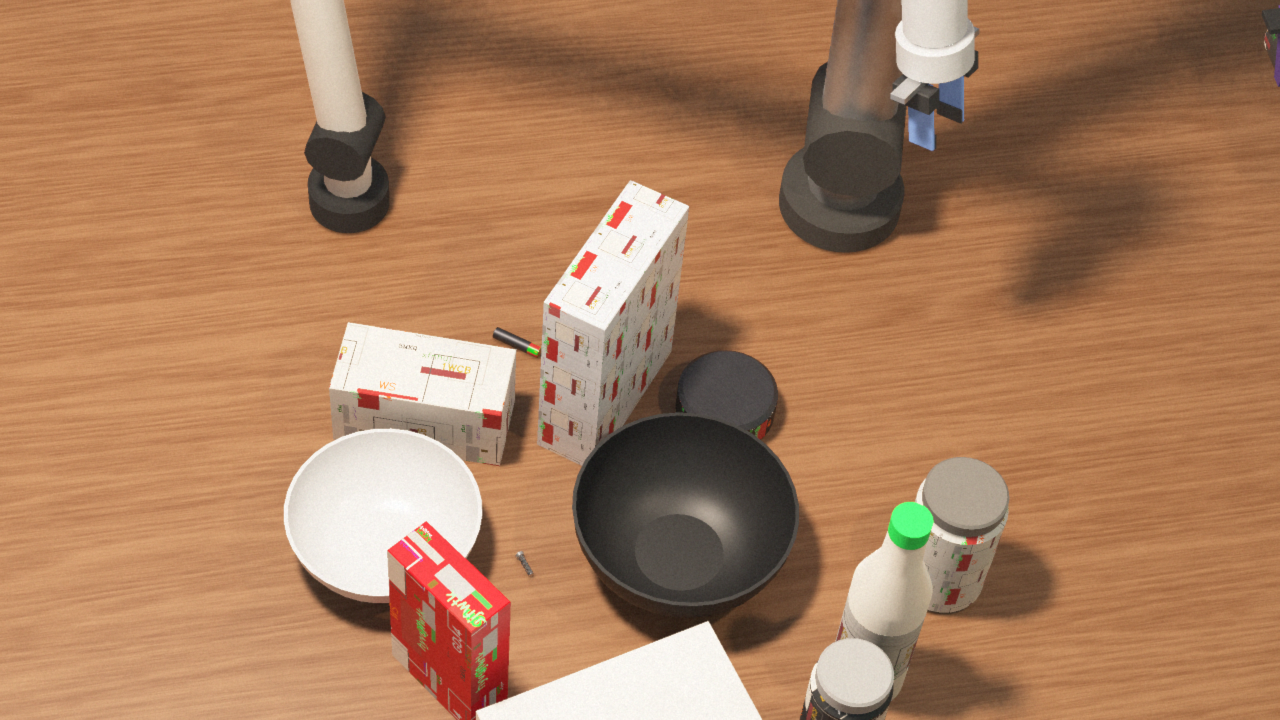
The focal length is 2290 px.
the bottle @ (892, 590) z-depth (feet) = 5.5
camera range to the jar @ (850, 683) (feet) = 5.4
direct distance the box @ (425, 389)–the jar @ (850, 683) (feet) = 1.4
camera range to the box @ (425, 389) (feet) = 6.1
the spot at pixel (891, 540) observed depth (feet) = 5.4
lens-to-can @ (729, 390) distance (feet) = 6.3
